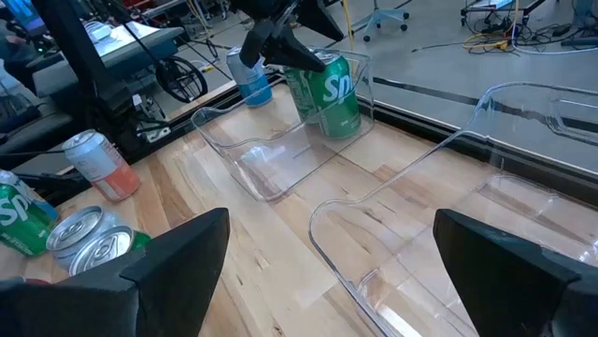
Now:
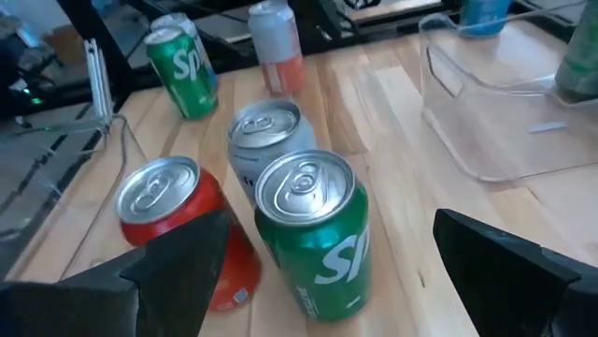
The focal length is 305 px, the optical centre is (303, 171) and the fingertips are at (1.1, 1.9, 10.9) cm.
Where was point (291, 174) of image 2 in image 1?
[94, 250]
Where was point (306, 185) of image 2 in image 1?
[104, 251]
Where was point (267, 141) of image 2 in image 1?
[79, 238]
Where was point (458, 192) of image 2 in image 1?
[257, 214]
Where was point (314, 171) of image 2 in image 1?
[110, 241]
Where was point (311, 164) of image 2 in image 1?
[108, 238]
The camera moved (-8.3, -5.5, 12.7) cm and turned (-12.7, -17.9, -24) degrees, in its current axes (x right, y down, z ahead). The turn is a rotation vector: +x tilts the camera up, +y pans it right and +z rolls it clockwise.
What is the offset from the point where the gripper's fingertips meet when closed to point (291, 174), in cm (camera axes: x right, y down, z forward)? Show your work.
Same point in image 1: (94, 250)
Lens distortion: small
Without the rotation = (94, 250) rotated by (12.7, 17.9, 24) degrees = (213, 116)
Shift in x = 213 - 291 = -78 px
Pixels from centre = 213 - 303 = -90 px
Depth = (focal length * move right - pixels from centre * move ahead) / shift = (305 * (-8.3) - (-90) * 12.7) / (-78) = (-2531.5 - (-1143)) / (-78) = -1388.5 / (-78) = 17.8 cm
Right of the camera = (x - centre x) * depth / focal length = (291 - 303) * 17.8 / 305 = -0.7 cm
Down from the camera = (y - centre y) * depth / focal length = (174 - 171) * 17.8 / 305 = 0.2 cm
Offset = (right, down, depth) - fingertips = (-0.7, 0.2, 17.8) - (1.1, 1.9, 10.9) = (-1.8, -1.7, 6.9) cm
Between the fingers? no
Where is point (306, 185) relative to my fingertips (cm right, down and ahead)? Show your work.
Same point in image 1: (104, 251)
Lens distortion: small
Without the rotation = (104, 251) rotated by (12.7, 17.9, 24) degrees = (219, 120)
Shift in x = 219 - 306 = -87 px
Pixels from centre = 219 - 303 = -84 px
Depth = (focal length * move right - pixels from centre * move ahead) / shift = (305 * (-8.3) - (-84) * 12.7) / (-87) = (-2531.5 - (-1066.8)) / (-87) = -1464.7 / (-87) = 16.8 cm
Right of the camera = (x - centre x) * depth / focal length = (306 - 303) * 16.8 / 305 = 0.2 cm
Down from the camera = (y - centre y) * depth / focal length = (185 - 171) * 16.8 / 305 = 0.8 cm
Offset = (right, down, depth) - fingertips = (0.2, 0.8, 16.8) - (1.1, 1.9, 10.9) = (-0.9, -1.1, 5.9) cm
Between the fingers? no
